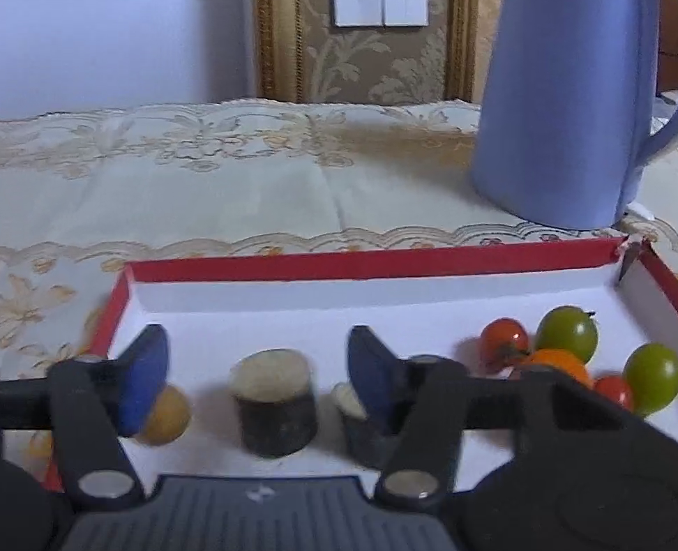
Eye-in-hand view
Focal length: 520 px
Q: How far is the red-walled tray at pixel [372, 259] from point [366, 63] (centimetres)? Round it.
A: about 65 centimetres
Q: What distance is the red-walled tray at pixel [372, 259] from the camera at (centimetres)? Round it.
A: about 28 centimetres
Q: What distance separates point [335, 380] from the camera (centimetres)? Round it.
A: about 25 centimetres
Q: I need to know: is point [366, 63] nearer the camera than point [33, 132] is? (Y/N)
A: N
Q: How far back from the lens is point [38, 4] (centimetres)? Round it.
A: about 66 centimetres
Q: Please tell me the depth of point [283, 260] as seen from the camera. Report lengths in centimetres. Round it.
A: about 28 centimetres
